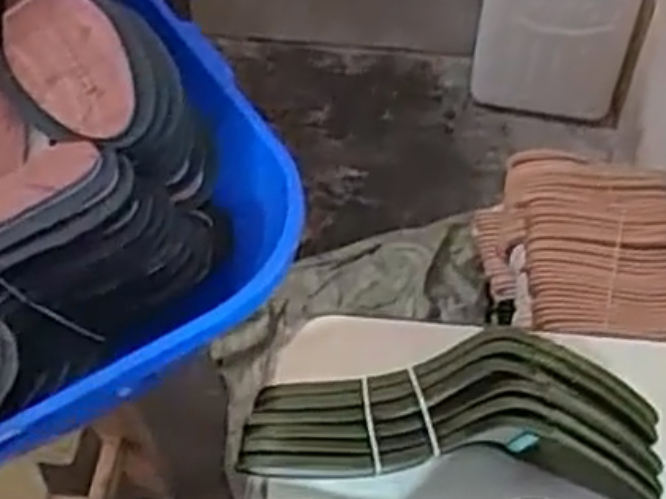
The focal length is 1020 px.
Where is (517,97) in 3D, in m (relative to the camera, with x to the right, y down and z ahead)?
(0.355, -0.292, 1.957)

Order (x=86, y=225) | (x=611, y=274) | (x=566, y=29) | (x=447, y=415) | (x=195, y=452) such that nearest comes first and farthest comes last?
(x=447, y=415) → (x=86, y=225) → (x=611, y=274) → (x=195, y=452) → (x=566, y=29)

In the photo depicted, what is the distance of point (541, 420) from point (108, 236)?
346 mm

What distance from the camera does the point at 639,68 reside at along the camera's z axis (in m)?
1.805

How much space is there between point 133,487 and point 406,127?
2.844 feet

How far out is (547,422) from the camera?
54.0 centimetres

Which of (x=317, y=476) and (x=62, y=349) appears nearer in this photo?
(x=317, y=476)

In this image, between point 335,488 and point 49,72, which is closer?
point 335,488

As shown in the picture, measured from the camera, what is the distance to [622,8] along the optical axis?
1740 mm

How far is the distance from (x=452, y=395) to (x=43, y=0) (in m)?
0.440

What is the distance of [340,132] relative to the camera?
6.209 ft

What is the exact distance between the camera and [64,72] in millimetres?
741

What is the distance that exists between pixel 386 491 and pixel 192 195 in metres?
0.336

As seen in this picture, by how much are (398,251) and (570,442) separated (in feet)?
3.735

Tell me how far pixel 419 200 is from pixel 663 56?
18.62 inches

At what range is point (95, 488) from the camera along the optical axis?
1176 millimetres

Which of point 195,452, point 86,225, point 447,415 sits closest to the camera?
point 447,415

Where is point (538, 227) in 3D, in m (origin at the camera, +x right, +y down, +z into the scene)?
(0.277, -0.030, 1.367)

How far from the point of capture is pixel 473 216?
170.1 cm

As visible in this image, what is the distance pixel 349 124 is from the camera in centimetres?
193.6

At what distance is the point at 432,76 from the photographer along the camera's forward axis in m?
2.021

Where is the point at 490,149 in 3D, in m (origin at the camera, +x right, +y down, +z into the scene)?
(0.312, -0.197, 2.009)

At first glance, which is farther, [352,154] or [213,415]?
[352,154]
